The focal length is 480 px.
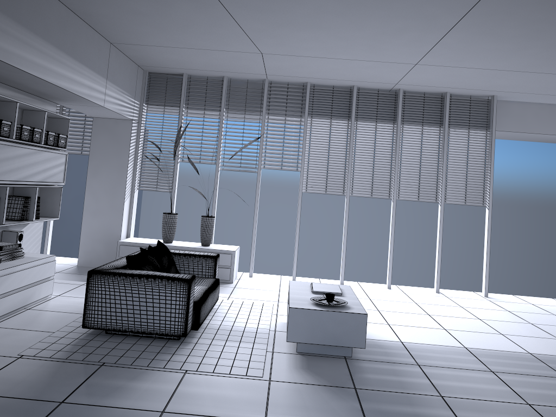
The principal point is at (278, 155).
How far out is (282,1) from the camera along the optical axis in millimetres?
4363

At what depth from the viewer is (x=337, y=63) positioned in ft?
20.5

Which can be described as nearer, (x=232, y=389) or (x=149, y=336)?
(x=232, y=389)

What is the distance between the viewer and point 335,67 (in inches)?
254

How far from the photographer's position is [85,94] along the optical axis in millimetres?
5528

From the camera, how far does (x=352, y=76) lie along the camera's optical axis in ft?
22.7

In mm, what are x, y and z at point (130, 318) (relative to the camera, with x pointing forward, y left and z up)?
(3986, 1228, -1359)

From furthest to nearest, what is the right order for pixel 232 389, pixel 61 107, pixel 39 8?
1. pixel 61 107
2. pixel 39 8
3. pixel 232 389

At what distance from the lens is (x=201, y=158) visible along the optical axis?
753 cm

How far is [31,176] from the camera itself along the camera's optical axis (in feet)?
16.7

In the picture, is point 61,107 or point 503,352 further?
point 61,107

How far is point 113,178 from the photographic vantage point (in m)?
7.14

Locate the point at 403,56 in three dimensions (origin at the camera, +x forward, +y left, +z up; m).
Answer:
(5.75, -1.50, 1.18)

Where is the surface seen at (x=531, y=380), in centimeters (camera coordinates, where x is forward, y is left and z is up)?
(380, -202, -179)

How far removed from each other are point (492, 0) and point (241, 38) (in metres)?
2.70

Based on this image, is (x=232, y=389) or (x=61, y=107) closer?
(x=232, y=389)

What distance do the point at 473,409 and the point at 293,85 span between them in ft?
17.5

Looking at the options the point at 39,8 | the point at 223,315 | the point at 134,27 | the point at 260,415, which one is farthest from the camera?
the point at 134,27

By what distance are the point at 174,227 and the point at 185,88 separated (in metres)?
2.16

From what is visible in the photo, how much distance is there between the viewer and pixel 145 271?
4157mm

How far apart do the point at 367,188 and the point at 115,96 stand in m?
3.93

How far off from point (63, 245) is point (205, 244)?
9.83 meters

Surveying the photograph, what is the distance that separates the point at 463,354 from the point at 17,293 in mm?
4146
